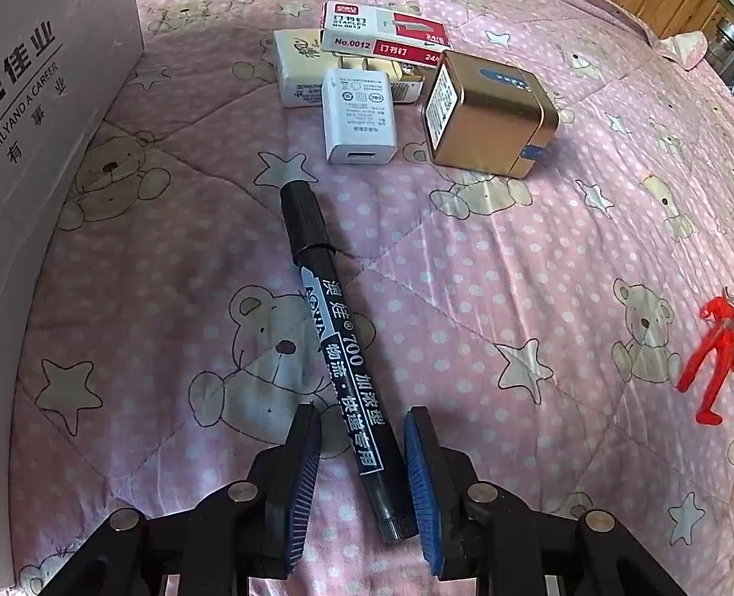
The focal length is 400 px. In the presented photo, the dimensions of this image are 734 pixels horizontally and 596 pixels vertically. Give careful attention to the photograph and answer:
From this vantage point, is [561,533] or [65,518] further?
[65,518]

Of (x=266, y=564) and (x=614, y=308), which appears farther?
(x=614, y=308)

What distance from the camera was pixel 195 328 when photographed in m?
0.130

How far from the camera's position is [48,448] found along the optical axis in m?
0.099

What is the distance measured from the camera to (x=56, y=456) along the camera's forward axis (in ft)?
0.323

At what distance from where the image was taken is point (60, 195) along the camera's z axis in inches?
5.37

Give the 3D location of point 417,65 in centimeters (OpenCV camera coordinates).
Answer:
(2.8, -12.8, 18.9)

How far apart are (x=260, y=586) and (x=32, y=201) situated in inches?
6.49

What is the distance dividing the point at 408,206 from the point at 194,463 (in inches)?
5.26

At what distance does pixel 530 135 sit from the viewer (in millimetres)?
167

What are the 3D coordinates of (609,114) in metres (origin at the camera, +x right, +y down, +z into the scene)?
(0.209, -0.161, 0.268)

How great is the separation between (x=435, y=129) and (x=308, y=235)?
92mm

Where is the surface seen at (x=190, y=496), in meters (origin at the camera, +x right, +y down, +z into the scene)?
(-0.056, 0.062, 0.105)

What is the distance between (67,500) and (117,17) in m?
0.237

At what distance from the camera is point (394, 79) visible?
0.614 ft

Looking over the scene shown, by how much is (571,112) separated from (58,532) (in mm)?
380

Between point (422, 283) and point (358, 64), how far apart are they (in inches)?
4.82

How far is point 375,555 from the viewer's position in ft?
0.351

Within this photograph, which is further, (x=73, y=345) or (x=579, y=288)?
(x=579, y=288)

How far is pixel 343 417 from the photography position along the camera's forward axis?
0.122 m

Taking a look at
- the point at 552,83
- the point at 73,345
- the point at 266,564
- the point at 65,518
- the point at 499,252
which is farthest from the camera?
the point at 552,83

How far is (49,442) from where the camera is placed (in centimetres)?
10.0

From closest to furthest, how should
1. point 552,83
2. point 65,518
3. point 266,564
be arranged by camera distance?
point 266,564, point 65,518, point 552,83
